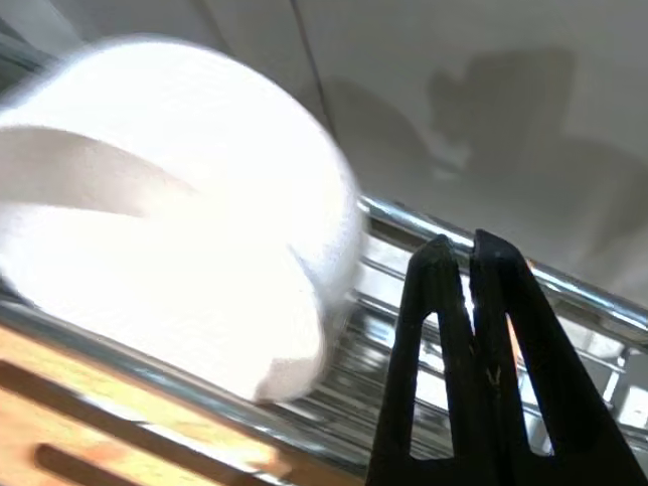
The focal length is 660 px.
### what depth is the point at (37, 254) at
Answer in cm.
The point at (37, 254) appears at a camera distance of 23.6 centimetres.

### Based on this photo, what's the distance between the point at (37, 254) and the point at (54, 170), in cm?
In the real scene, the point at (37, 254) and the point at (54, 170) are separated by 2.9 centimetres, point to point.

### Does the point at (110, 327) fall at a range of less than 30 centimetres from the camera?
yes

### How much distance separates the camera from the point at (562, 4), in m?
The depth of the point at (562, 4) is 0.249 metres.

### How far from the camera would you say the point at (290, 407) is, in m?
Along the camera's viewing axis, the point at (290, 407) is 0.222 metres out.

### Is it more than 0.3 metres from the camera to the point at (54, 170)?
no

